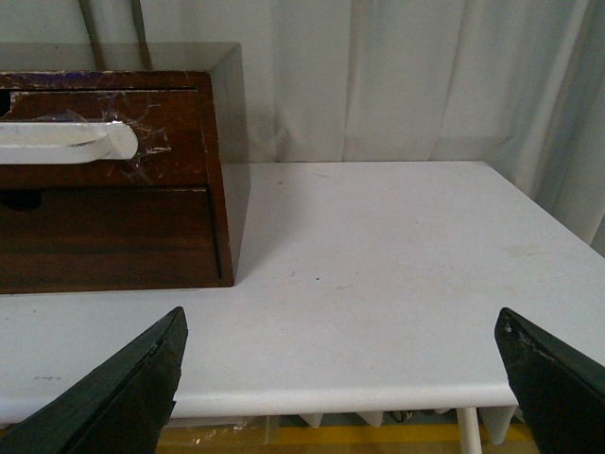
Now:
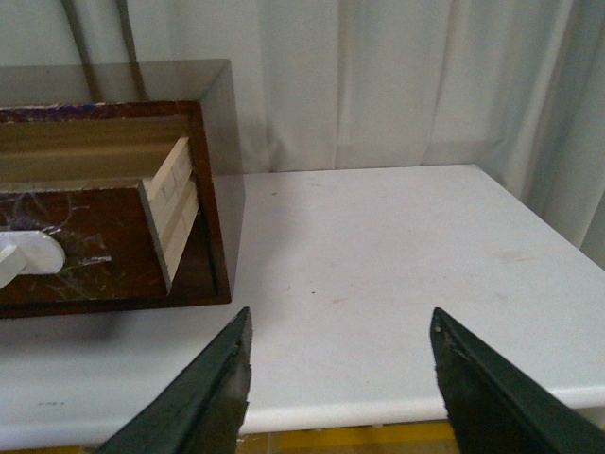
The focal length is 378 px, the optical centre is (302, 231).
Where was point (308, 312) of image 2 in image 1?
[312, 298]
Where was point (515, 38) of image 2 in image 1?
[529, 32]
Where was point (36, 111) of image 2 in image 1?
[42, 76]
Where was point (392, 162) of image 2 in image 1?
[400, 156]
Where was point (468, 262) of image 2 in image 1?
[476, 255]
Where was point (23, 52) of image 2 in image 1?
[32, 31]
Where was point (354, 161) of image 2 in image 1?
[362, 154]
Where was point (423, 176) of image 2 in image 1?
[431, 171]
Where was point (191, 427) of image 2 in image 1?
on the gripper
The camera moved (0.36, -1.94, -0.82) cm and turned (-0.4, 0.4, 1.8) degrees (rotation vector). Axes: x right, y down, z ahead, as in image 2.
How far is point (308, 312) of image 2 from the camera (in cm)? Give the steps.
In image 1: (312, 298)
Lens distortion: small
With the camera's turn undone = (312, 298) rotated by (0.4, -0.4, -1.8) degrees = (311, 295)
Disparity in y = 295 - 312 = -17 px
Pixels from centre = 295 - 231 = 64 px
Depth = (focal length * move down - pixels from centre * move ahead) / disparity = (378 * (-1.94) - 64 * (-0.82)) / (-17) = (-733.32 - (-52.48)) / (-17) = -680.84 / (-17) = 40.0 cm
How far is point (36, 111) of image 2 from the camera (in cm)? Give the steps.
In image 1: (42, 76)
Lens distortion: small
With the camera's turn undone = (42, 76) rotated by (0.4, -0.4, -1.8) degrees = (33, 81)
Disparity in y = 81 - 111 = -30 px
Pixels from centre = 81 - 231 = -150 px
Depth = (focal length * move down - pixels from centre * move ahead) / disparity = (378 * (-1.94) - (-150) * (-0.82)) / (-30) = (-733.32 - 123) / (-30) = -856.32 / (-30) = 28.5 cm
